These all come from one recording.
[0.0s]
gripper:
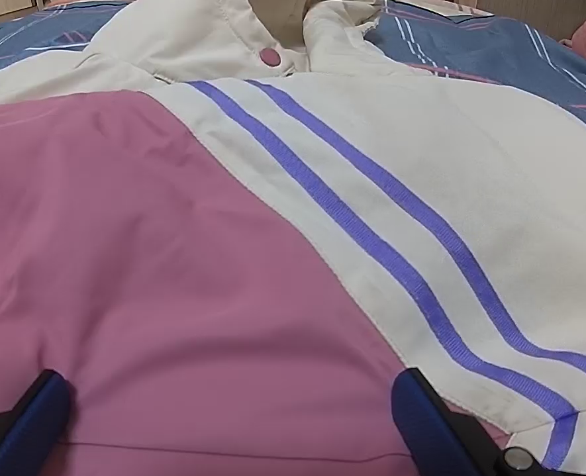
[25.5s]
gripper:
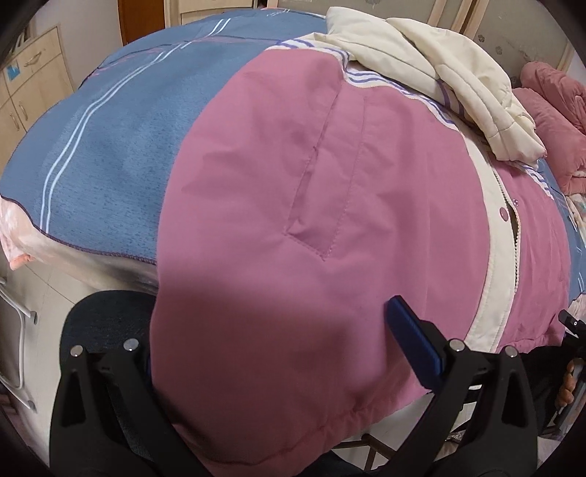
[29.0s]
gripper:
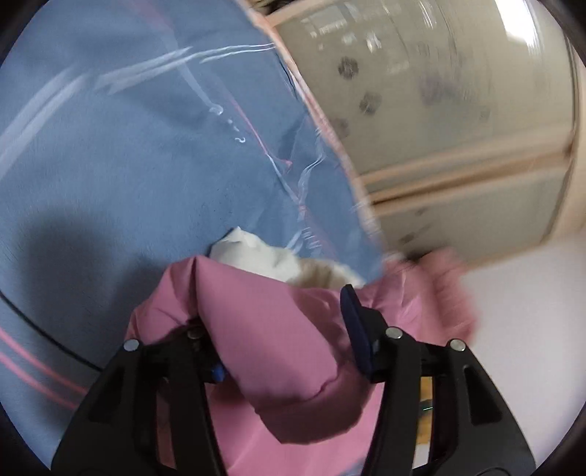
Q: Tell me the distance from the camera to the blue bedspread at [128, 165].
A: Around 138 millimeters
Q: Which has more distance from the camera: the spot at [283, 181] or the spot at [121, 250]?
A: The spot at [283, 181]
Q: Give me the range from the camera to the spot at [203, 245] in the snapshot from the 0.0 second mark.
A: Around 130 millimeters
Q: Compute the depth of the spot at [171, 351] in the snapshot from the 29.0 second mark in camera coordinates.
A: Around 63 millimeters
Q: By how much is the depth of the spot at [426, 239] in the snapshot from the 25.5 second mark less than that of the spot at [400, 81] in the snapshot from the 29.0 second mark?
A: 532 millimeters
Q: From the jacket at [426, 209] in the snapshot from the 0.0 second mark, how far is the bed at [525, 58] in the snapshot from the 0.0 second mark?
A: Around 593 millimeters
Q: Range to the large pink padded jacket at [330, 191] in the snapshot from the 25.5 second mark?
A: Around 112 millimeters
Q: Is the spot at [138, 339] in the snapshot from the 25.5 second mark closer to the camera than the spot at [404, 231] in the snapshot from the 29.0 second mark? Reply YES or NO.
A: YES
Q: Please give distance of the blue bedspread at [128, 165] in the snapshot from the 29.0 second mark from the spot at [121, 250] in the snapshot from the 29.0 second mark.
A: Around 68 millimeters
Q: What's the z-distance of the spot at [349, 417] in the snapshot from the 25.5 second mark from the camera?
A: Around 76 millimeters
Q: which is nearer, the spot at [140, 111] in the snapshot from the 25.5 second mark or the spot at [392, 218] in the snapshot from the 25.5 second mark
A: The spot at [392, 218] in the snapshot from the 25.5 second mark
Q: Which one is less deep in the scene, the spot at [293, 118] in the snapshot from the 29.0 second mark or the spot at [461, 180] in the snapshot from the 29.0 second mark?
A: The spot at [293, 118] in the snapshot from the 29.0 second mark
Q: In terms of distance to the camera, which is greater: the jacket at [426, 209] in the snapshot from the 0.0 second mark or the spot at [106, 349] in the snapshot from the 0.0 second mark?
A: The jacket at [426, 209] in the snapshot from the 0.0 second mark
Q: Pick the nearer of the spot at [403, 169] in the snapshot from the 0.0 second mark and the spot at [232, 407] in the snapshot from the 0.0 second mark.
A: The spot at [232, 407] in the snapshot from the 0.0 second mark
